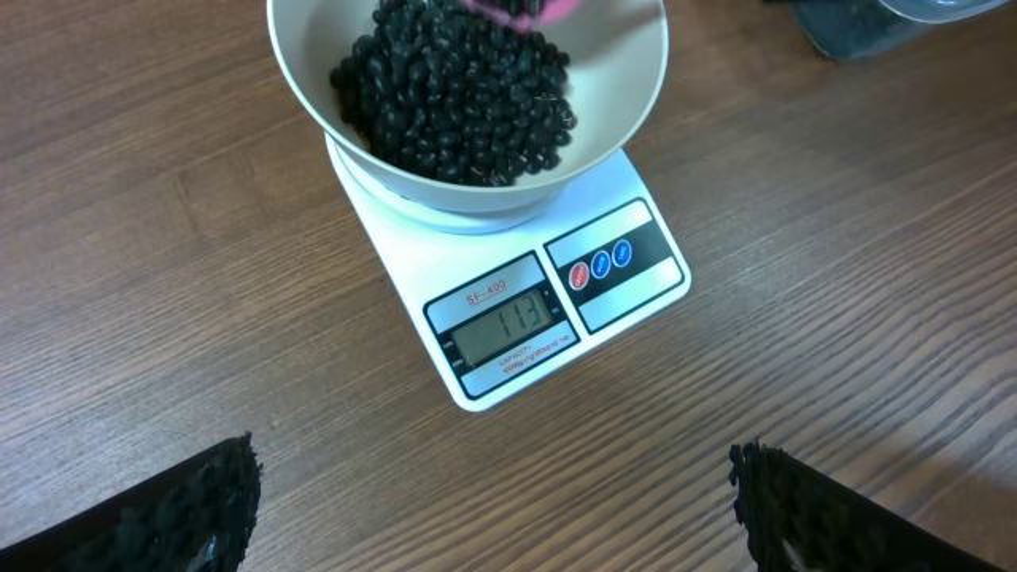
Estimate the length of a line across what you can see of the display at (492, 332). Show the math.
Physical size ~ 5.1 cm
Opposite edges: (461, 350), (544, 304)
Apparent size = sqrt((544 - 461)**2 + (350 - 304)**2) = 95 px
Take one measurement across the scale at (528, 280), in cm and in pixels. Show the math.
Physical size ~ 14.9 cm
Opposite edges: (393, 279), (625, 157)
Apparent size = sqrt((625 - 393)**2 + (279 - 157)**2) = 262 px
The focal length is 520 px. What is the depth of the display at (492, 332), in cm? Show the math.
Distance = focal length * physical size / apparent size = 520 * 5.1 / 95 = 27.9 cm
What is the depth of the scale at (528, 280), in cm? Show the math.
Distance = focal length * physical size / apparent size = 520 * 14.9 / 262 = 29.6 cm
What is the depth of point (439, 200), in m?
0.216
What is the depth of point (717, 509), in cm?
28.4
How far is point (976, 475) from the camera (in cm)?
31.2
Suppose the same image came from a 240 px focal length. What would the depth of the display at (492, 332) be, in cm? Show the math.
Distance = focal length * physical size / apparent size = 240 * 5.1 / 95 = 12.9 cm
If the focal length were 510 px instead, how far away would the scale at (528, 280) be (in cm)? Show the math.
Distance = focal length * physical size / apparent size = 510 * 14.9 / 262 = 29.0 cm
